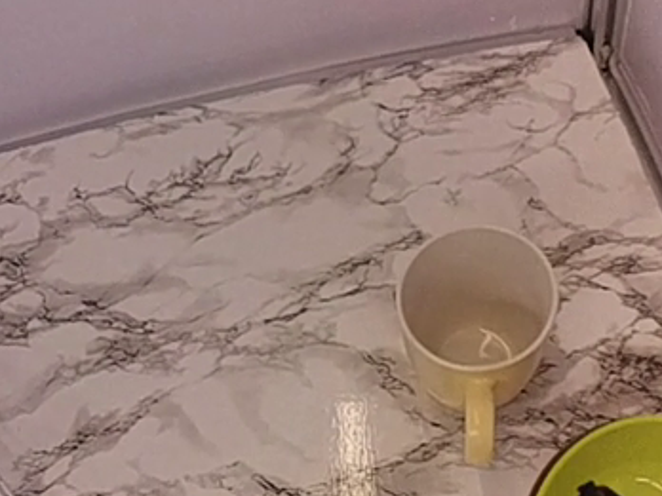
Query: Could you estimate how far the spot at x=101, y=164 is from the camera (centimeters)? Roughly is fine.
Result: ~56 centimeters
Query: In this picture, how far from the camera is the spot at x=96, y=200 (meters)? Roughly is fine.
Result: ~0.54 meters
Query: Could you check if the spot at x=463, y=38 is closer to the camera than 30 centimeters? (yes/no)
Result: no
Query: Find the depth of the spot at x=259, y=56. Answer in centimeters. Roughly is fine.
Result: ~56 centimeters
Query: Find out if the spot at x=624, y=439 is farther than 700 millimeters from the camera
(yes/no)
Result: no
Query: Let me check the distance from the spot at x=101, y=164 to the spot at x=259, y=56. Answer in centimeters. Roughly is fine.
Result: ~17 centimeters
